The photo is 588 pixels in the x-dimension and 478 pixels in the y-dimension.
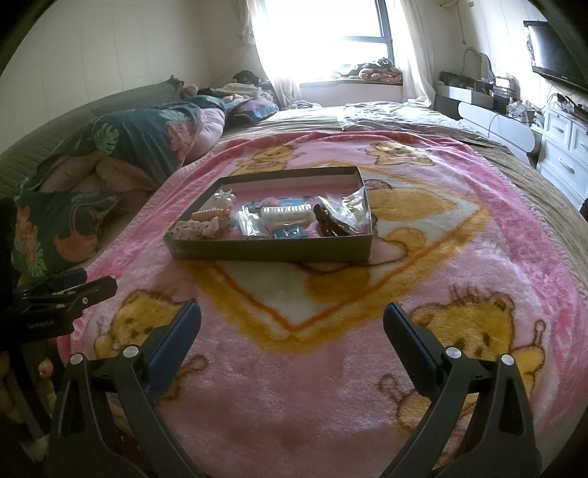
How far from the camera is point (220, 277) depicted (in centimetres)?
28.0

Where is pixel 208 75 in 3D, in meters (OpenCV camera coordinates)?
(-1.083, -2.144, 2.189)

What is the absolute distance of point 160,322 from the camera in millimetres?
230

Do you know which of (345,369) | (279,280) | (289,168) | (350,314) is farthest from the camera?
(289,168)

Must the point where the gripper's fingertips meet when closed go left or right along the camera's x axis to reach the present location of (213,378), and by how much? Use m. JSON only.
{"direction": "left", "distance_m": 0.073}

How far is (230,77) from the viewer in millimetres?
2247

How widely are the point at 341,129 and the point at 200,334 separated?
0.89 m

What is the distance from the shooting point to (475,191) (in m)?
0.34

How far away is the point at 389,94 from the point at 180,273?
3.00 meters

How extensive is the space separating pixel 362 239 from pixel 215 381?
0.21 metres

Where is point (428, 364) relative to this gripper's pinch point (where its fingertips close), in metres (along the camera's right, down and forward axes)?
(0.049, 0.008, -0.067)

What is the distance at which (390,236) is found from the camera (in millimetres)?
295

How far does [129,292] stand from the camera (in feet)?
0.91

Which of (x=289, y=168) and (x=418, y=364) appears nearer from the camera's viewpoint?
(x=418, y=364)

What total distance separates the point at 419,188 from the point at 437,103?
261.0 cm

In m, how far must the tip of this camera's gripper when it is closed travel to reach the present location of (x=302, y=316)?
0.10

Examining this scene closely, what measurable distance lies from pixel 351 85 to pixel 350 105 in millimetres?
1248

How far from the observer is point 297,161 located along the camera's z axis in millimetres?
568

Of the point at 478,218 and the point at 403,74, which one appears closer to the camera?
the point at 478,218

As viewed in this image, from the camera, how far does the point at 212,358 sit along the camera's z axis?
18.6 cm

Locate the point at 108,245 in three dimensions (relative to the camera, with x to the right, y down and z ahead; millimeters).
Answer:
(-480, 9, 447)

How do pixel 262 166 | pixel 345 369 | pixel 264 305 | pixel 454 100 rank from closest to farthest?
pixel 345 369, pixel 264 305, pixel 262 166, pixel 454 100

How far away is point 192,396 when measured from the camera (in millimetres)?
158

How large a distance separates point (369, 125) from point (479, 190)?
54.7cm

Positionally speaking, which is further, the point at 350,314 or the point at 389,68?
the point at 389,68

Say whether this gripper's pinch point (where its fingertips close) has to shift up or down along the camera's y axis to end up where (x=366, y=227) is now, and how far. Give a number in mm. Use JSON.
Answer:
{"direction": "up", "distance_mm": 55}

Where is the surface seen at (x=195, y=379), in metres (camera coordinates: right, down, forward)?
(-0.091, 0.130, 0.170)
